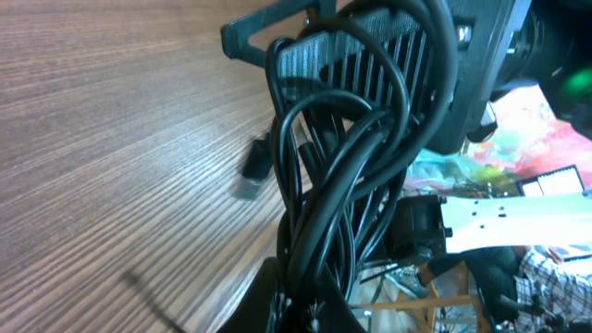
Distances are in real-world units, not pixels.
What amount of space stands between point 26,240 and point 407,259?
393mm

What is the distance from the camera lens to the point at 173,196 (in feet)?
0.989

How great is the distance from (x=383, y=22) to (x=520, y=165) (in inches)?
82.90

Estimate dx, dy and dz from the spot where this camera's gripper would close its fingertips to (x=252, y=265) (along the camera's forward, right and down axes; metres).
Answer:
(0.256, -0.050, 0.081)

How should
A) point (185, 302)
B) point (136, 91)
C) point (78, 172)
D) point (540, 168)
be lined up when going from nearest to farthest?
point (78, 172)
point (185, 302)
point (136, 91)
point (540, 168)

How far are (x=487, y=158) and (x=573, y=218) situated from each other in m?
1.838

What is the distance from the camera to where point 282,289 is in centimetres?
8.5

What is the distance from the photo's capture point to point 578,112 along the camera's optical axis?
184 millimetres

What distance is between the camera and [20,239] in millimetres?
206

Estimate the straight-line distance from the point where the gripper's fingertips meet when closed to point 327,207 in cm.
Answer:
2.5

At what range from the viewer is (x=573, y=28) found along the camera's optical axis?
0.587ft

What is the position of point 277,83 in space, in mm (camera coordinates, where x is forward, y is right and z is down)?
(105, -7, -29)

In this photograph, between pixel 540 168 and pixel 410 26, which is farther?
pixel 540 168

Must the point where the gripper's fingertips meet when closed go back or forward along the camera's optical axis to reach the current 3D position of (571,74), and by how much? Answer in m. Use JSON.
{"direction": "forward", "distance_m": 0.090}

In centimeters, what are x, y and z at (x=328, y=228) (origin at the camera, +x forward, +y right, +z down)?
(8.9, 1.0, 1.8)

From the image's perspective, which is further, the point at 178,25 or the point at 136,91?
the point at 178,25

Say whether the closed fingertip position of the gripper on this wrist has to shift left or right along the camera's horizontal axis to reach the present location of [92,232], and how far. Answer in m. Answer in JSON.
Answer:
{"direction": "left", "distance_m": 0.164}

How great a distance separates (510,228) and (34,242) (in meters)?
0.466

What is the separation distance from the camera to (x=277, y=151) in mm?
104

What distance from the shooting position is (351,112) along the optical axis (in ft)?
0.378

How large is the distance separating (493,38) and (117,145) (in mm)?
291

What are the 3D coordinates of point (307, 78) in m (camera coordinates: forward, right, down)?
(0.108, 0.004, -0.032)

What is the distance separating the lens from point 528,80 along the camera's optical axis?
0.190m

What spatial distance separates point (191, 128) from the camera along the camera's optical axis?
0.344m

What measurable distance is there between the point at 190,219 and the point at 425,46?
0.884 ft

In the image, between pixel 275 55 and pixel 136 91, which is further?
pixel 136 91

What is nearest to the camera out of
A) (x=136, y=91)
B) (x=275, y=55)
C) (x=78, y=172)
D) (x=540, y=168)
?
(x=275, y=55)
